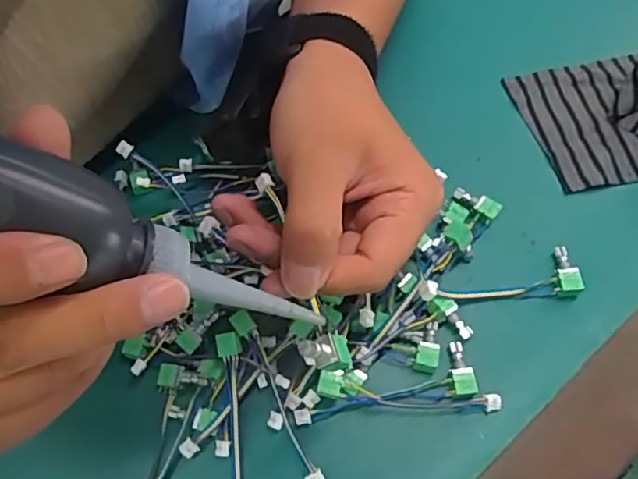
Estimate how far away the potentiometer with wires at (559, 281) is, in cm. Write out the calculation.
Opposite edges: (434, 295), (567, 248)
True span ≈ 7.9 cm
Span in the image = √((567 − 434)² + (295 − 248)²) = 141 px
Focal length ≈ 590 px
Depth = focal length × true span / span in the image = 590 × 7.9 / 141 = 33.1 cm
